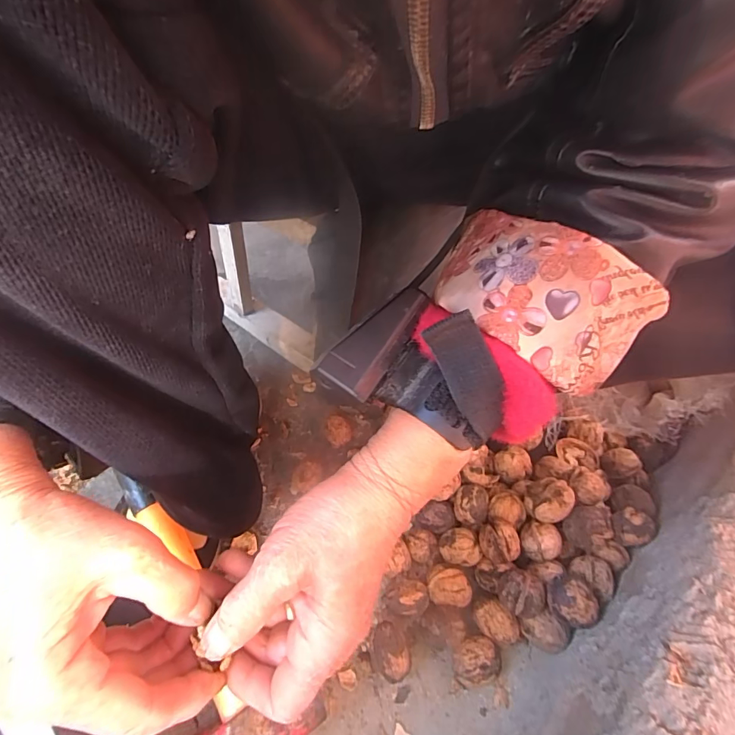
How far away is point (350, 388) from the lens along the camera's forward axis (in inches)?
8.41

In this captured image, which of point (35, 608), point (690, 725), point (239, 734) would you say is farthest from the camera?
point (239, 734)

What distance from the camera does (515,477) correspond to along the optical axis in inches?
15.06

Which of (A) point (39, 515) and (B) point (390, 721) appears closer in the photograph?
(A) point (39, 515)

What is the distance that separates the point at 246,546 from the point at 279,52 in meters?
0.331

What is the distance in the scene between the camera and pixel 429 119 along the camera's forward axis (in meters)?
0.194

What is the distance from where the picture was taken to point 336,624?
0.173 meters

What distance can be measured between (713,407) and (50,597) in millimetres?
507

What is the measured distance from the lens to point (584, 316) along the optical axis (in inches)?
7.64

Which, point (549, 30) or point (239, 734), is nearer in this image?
point (549, 30)

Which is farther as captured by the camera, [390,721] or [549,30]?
[390,721]

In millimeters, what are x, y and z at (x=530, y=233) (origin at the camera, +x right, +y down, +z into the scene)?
(72, -59, 203)

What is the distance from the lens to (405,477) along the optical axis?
194 millimetres

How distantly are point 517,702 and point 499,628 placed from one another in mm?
48

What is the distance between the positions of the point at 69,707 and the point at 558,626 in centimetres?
30.2

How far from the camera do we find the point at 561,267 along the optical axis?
0.195 m

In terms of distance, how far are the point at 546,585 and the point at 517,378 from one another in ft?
0.681

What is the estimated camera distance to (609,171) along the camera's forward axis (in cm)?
19.4

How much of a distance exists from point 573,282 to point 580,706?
0.791 feet

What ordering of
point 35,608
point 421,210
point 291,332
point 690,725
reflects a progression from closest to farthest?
point 35,608, point 690,725, point 421,210, point 291,332

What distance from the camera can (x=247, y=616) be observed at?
0.568 feet

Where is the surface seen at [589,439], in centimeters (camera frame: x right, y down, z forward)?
(20.4, 6.8, 41.7)

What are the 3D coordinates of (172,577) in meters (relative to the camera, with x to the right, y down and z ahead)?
(-0.081, 0.087, 0.170)
